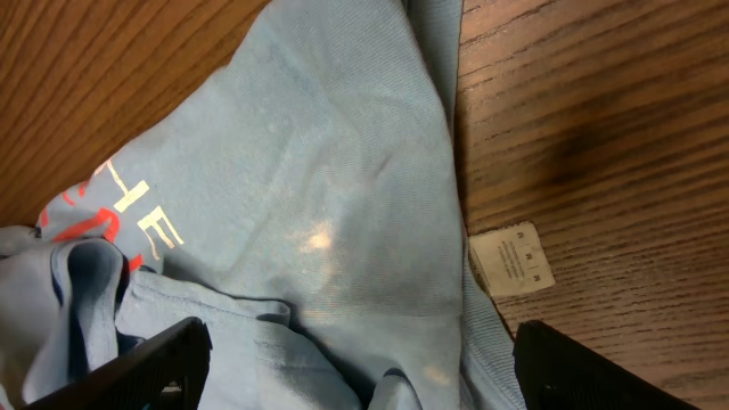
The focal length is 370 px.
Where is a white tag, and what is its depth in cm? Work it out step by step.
Pixel: (509, 263)
Endpoints: (476, 271), (544, 252)
Apparent size = sqrt((544 - 476)**2 + (271 - 252)**2) = 71 px
Real size ~ 2.6 cm
Distance from the camera = focal length * real size / apparent size = 370 * 2.6 / 71 = 13.5 cm
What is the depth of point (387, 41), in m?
0.13
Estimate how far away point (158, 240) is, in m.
0.19
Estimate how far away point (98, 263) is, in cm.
21.0
